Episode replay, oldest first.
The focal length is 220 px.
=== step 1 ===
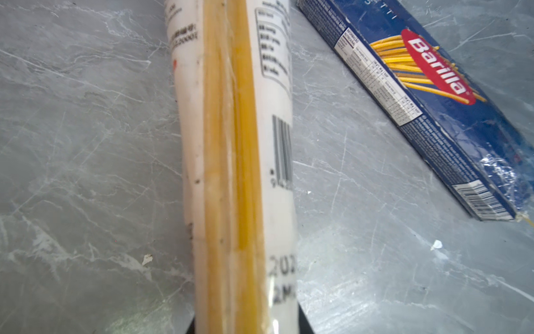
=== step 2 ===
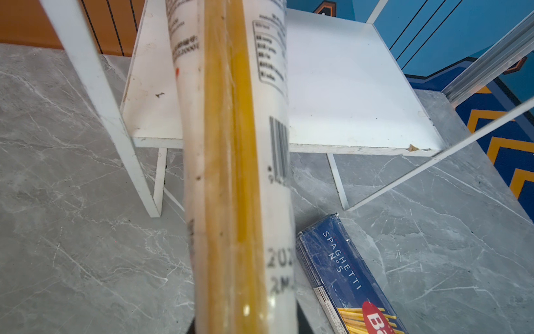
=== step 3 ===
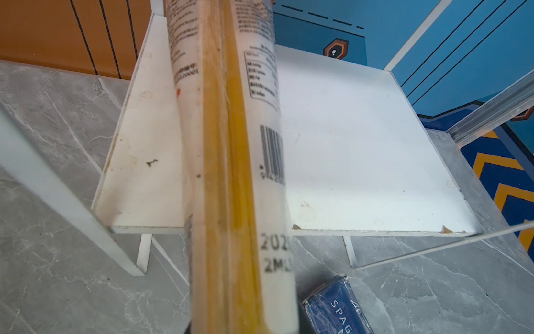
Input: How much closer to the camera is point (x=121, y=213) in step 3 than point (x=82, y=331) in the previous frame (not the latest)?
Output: 94 mm
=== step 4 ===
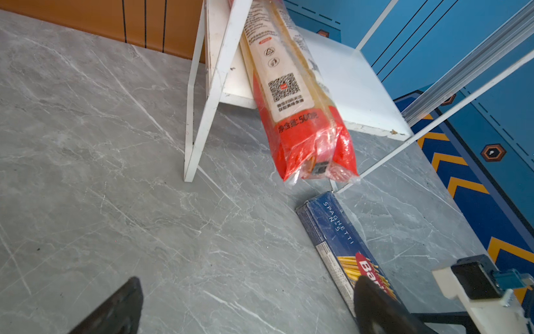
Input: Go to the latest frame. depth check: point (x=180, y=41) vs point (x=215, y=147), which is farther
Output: point (x=180, y=41)
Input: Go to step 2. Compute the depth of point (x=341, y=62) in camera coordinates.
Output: about 250 mm
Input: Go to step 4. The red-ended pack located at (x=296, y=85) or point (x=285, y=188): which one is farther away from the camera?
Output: point (x=285, y=188)
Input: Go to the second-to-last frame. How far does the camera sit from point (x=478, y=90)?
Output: about 533 mm
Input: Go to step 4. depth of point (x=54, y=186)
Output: about 239 mm
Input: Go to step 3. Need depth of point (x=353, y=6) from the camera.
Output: about 343 mm
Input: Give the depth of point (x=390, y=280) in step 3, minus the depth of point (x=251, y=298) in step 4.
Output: 62 mm
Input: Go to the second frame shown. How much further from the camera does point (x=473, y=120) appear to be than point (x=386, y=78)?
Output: about 360 mm
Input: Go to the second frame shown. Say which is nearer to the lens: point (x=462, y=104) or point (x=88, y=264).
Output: point (x=88, y=264)
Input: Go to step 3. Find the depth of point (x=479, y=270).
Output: about 404 mm
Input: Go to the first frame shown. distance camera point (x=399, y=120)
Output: about 218 mm
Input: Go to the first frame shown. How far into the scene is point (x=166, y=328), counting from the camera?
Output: about 146 mm
